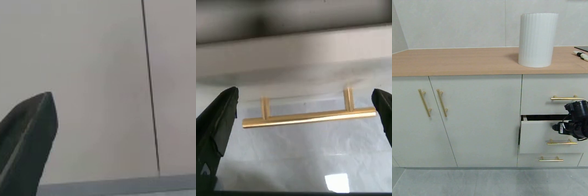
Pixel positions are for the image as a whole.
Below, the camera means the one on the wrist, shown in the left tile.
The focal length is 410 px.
In terms of distance to the camera, between the point at x=173, y=99 and the point at x=149, y=9 the larger belongs to the point at x=173, y=99.
In terms of distance to the camera, between the point at x=92, y=5 and the point at x=29, y=85 the larger belongs to the point at x=29, y=85.
The z-distance from the camera to the point at x=61, y=63 is 67.6 centimeters.
